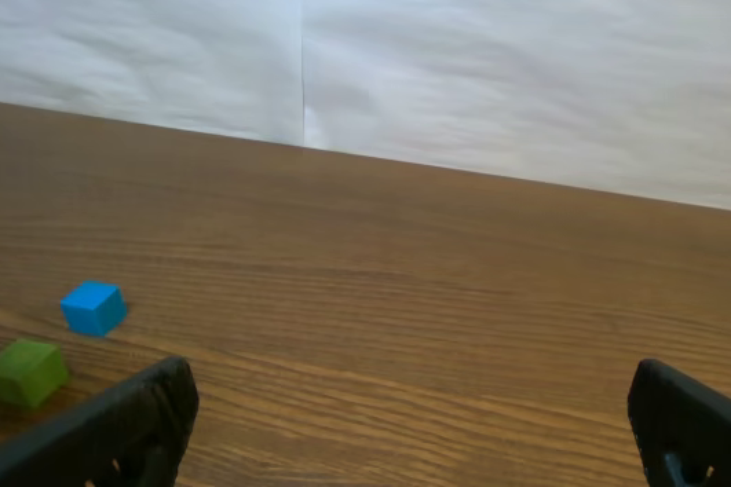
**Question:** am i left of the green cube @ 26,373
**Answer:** no

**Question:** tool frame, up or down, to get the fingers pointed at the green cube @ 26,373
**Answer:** down

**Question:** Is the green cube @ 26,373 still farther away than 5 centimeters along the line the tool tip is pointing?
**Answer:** yes

